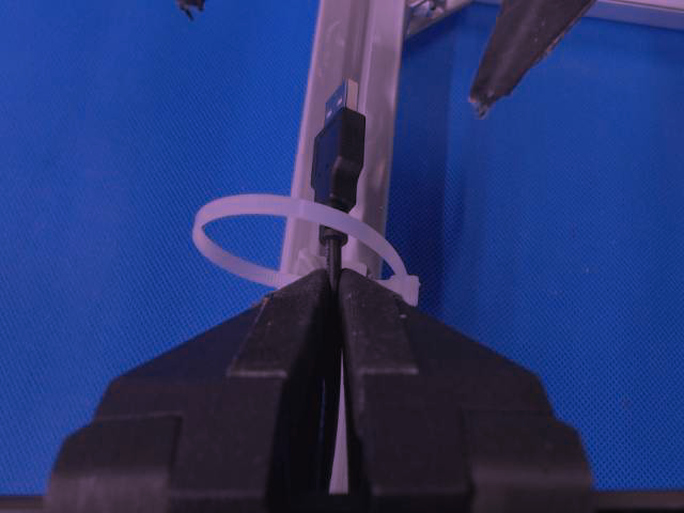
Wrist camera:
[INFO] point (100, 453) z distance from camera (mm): 68
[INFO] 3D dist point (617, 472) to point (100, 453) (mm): 179
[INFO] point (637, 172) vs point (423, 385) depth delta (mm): 168
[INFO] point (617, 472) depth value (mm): 206
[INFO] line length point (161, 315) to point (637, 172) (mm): 173
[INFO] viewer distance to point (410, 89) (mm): 257
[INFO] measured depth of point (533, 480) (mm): 67
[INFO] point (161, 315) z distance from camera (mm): 214
